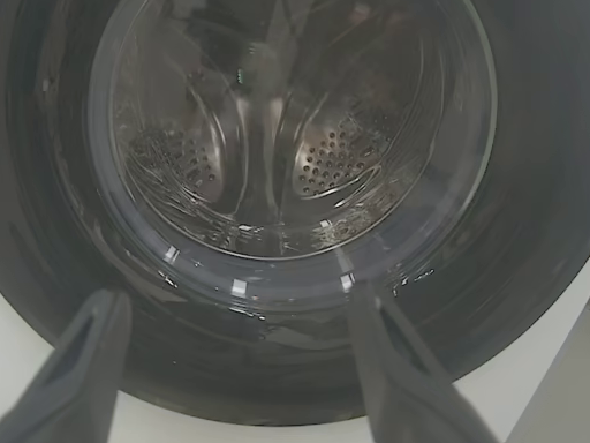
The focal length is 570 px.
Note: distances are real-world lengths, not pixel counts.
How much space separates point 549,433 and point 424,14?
0.77m

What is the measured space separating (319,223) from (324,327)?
8.4 cm

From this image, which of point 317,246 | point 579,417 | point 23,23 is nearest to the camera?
point 23,23

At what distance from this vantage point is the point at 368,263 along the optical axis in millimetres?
474

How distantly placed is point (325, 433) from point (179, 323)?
190 mm

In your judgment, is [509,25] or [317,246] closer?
[509,25]

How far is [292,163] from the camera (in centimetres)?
45.4

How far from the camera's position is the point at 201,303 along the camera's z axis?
0.44 metres

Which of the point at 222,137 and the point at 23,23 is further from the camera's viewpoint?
the point at 222,137

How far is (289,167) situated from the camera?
456 mm

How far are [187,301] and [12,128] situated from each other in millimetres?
180

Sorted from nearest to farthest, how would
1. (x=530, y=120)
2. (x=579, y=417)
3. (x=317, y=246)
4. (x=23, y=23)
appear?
(x=23, y=23)
(x=530, y=120)
(x=317, y=246)
(x=579, y=417)

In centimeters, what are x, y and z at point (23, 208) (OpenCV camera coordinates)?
(-18.2, -0.9, 37.1)

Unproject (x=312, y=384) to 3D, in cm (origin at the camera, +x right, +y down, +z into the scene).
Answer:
(1.4, 13.0, 46.3)

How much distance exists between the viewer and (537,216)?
0.42 m

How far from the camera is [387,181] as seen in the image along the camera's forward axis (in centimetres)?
45.9

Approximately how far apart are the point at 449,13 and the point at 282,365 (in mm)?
286

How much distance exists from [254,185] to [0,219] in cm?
18.9

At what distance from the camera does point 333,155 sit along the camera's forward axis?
0.45 m

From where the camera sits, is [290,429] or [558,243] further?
[290,429]

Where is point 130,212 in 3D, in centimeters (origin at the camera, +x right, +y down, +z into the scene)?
(-12.1, -0.6, 41.7)

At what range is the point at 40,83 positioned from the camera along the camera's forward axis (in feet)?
1.14

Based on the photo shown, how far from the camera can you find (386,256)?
0.47 metres
